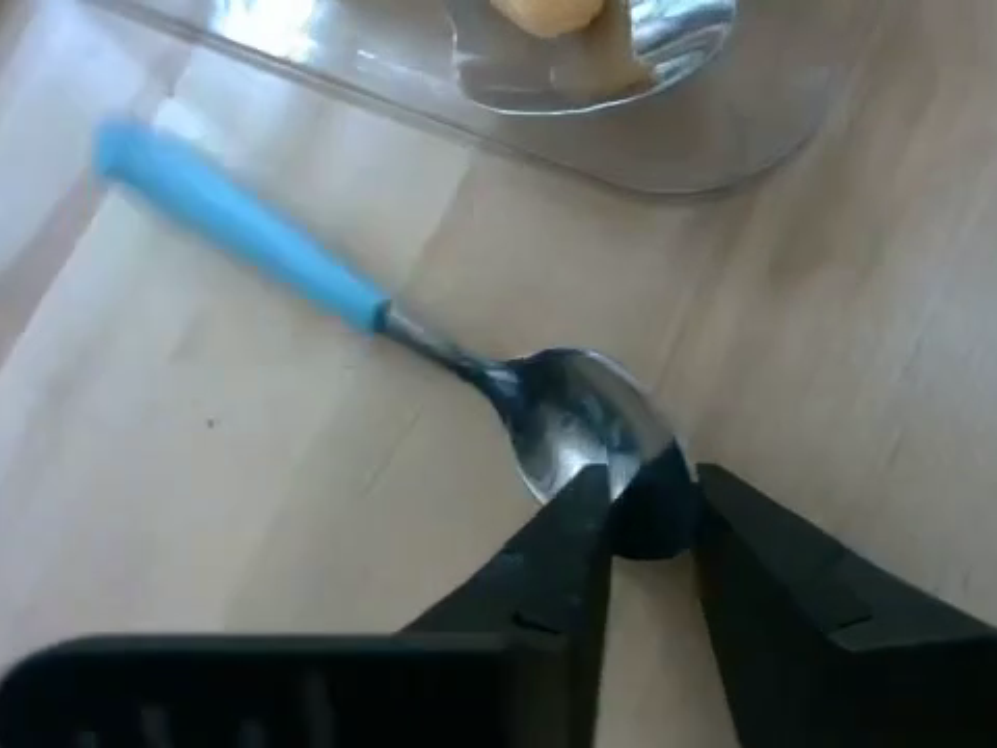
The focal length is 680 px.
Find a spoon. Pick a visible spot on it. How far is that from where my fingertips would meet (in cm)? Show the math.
Where the fingertips would meet: at (656, 497), depth: about 11.0 cm
Spoon: at (509, 63), depth: about 13.5 cm
Ahead = object depth - fingertip depth = 13.5 - 11.0 = 2.5 cm
Right of the fingertips: about -2.7 cm
Down from the fingertips: about -8.3 cm
Distance = sqrt(ahead^2 + right^2 + down^2) = sqrt(2.5^2 + (-2.7)^2 + (-8.3)^2) = 9.1 cm
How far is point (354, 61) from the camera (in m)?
0.150
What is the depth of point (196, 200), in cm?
14.4
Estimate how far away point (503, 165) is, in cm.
13.5
